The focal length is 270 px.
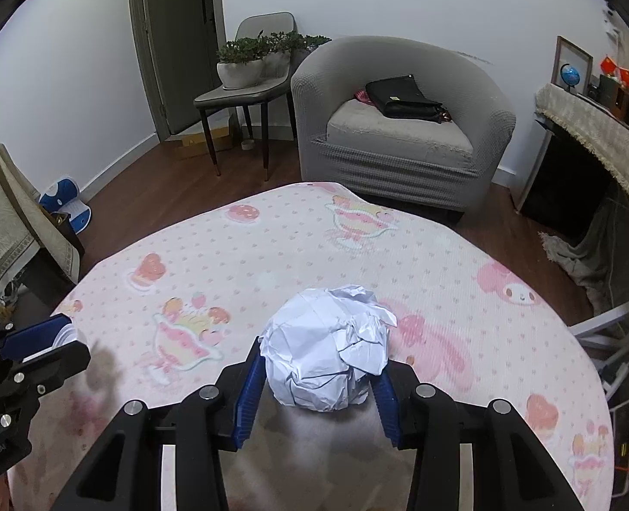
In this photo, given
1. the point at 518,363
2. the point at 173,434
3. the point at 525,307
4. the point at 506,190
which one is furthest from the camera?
the point at 506,190

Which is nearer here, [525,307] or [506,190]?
[525,307]

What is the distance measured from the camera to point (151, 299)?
0.156 m

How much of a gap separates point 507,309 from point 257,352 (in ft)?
0.514

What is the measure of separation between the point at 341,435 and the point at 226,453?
0.183 ft

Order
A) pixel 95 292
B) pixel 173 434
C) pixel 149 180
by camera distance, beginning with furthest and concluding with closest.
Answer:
pixel 149 180, pixel 95 292, pixel 173 434

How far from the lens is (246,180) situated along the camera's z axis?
48.04 inches

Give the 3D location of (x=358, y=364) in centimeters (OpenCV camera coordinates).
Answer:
(1.5, 3.6, 8.3)

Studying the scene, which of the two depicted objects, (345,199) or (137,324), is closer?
(137,324)

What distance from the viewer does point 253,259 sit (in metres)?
0.175

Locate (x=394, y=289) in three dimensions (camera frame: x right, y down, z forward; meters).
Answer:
(0.048, 0.020, 0.156)

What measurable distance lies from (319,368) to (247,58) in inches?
47.48

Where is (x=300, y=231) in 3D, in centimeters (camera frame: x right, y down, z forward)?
(-1.0, -1.7, 19.2)

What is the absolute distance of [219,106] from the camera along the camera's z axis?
987 millimetres

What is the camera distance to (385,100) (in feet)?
2.696

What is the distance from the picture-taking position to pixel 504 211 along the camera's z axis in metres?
1.027

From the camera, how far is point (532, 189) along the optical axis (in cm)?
90.1

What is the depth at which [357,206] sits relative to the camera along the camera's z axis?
20.5 centimetres

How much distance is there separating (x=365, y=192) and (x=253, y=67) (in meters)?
0.777

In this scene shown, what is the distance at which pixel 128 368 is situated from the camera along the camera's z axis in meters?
0.121

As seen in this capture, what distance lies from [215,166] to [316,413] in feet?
4.501

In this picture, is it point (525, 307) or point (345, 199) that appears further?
point (345, 199)

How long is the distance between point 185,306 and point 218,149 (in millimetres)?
1590
